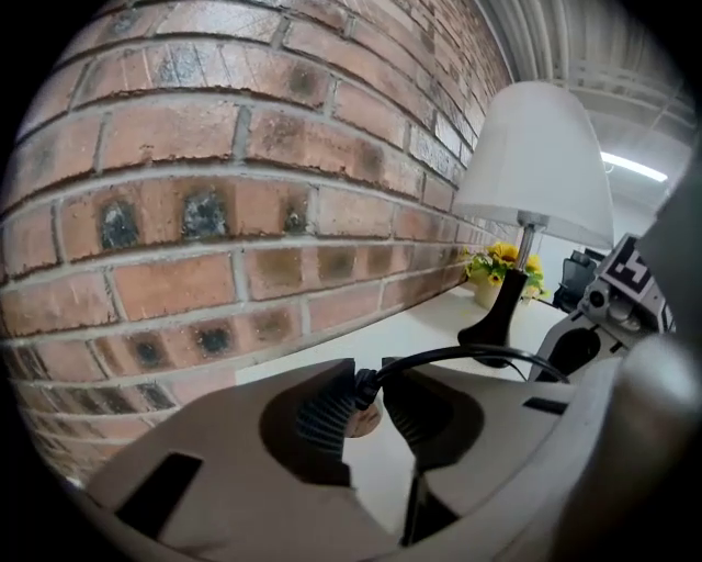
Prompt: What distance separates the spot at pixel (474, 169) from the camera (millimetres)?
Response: 141 millimetres

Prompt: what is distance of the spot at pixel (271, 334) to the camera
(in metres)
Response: 0.158 metres

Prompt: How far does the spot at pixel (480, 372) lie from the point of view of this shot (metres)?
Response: 0.172 metres

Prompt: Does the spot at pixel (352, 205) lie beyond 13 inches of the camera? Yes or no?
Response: No

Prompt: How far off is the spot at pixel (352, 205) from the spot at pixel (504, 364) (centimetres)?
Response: 29.3 centimetres

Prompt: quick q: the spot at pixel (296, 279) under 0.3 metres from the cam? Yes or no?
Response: Yes

